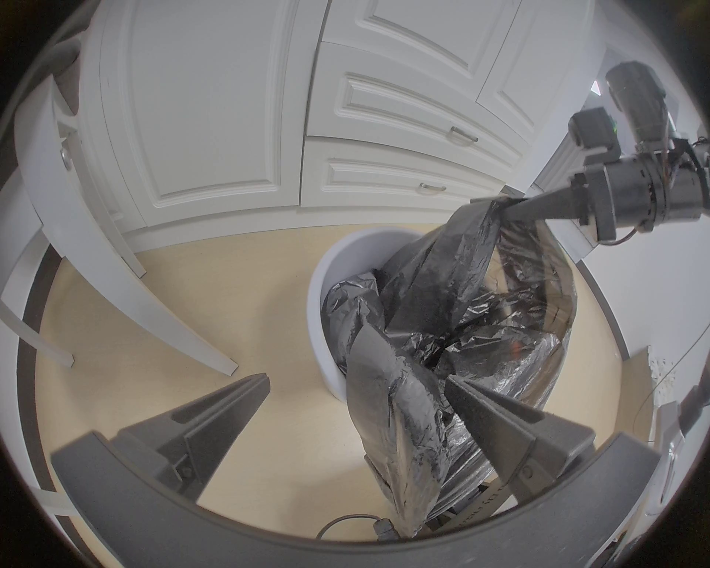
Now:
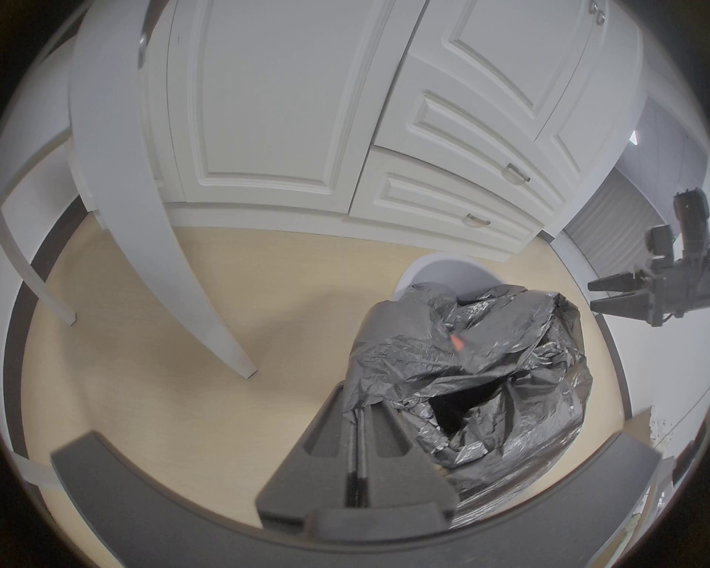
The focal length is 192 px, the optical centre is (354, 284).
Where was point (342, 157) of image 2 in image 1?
[280, 153]
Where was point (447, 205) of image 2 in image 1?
[396, 178]
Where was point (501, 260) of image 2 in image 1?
hidden
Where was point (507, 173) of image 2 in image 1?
[451, 136]
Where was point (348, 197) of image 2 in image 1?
[295, 189]
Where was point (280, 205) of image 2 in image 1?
[233, 210]
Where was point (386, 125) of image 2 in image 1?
[314, 114]
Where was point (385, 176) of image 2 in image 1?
[327, 162]
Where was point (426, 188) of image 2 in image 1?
[370, 166]
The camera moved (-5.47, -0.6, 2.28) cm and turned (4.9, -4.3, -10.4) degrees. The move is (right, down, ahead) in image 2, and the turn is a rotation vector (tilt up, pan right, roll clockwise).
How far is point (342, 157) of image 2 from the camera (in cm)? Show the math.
Match in image 1: (280, 153)
Lens distortion: too large to triangulate
Estimated depth ≈ 34.4 cm
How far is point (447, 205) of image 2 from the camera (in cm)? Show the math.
Match in image 1: (396, 178)
Lens distortion: too large to triangulate
Estimated depth ≈ 47.2 cm
